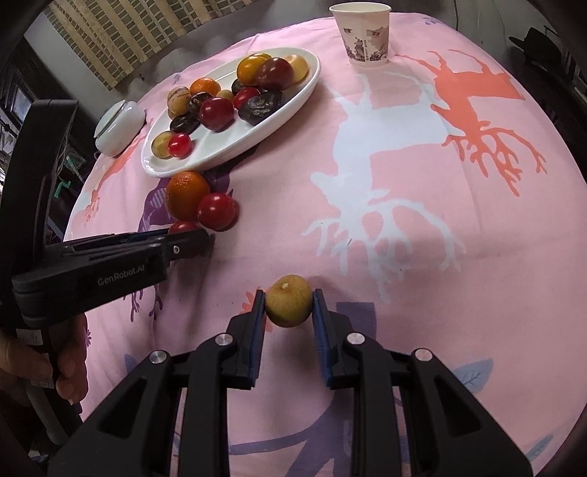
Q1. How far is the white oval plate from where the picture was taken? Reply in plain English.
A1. The white oval plate is at a depth of 22.3 cm.

